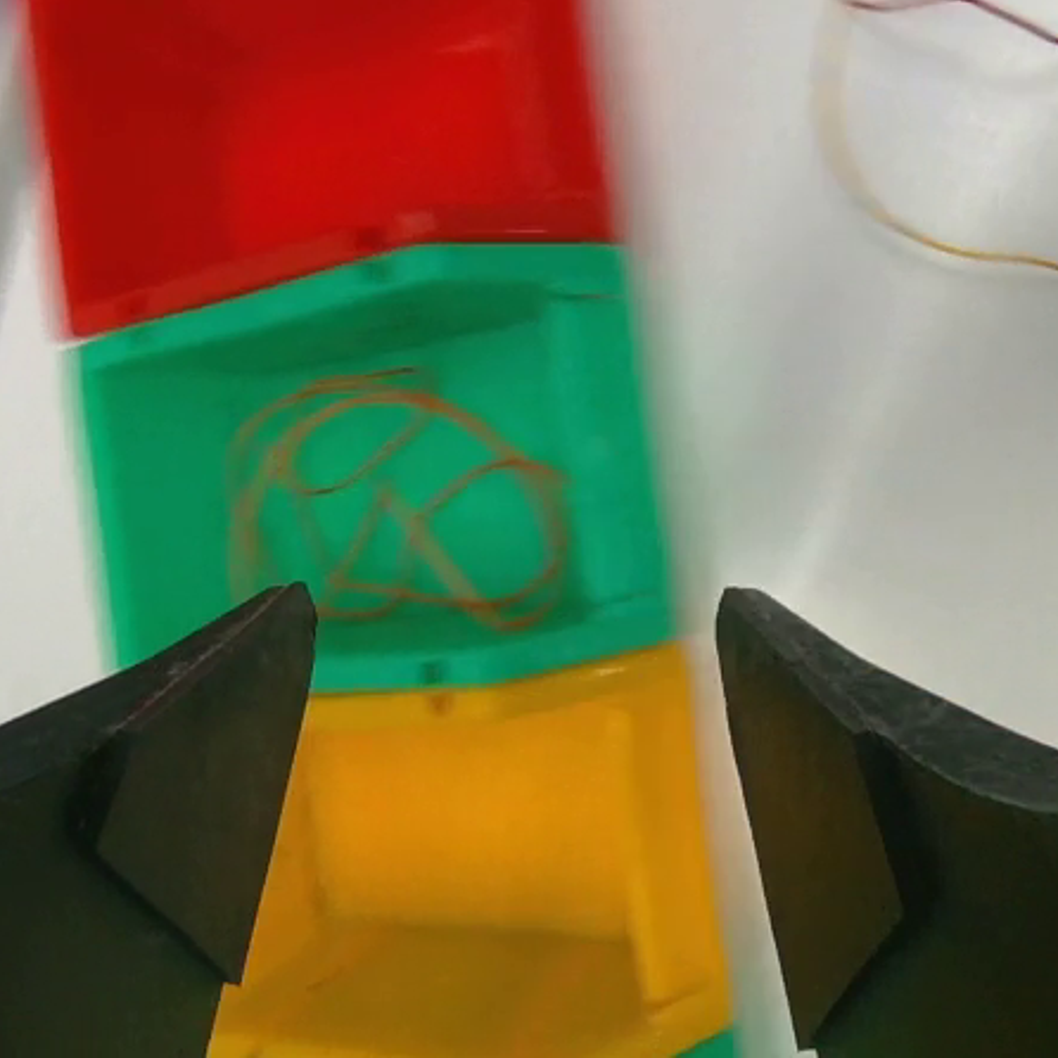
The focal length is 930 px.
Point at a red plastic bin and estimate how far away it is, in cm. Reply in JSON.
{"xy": [283, 98], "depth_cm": 34.4}
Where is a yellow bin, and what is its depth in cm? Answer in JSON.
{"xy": [492, 878], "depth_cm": 34.2}
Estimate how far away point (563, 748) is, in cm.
32.6
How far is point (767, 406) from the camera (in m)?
0.293
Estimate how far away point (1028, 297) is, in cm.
26.2
